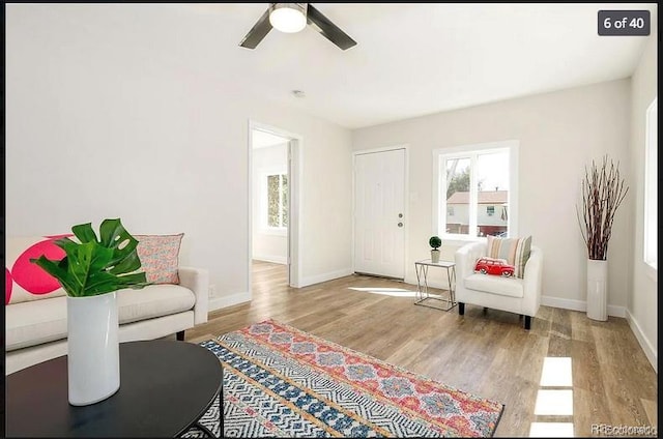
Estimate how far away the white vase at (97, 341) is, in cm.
99.2
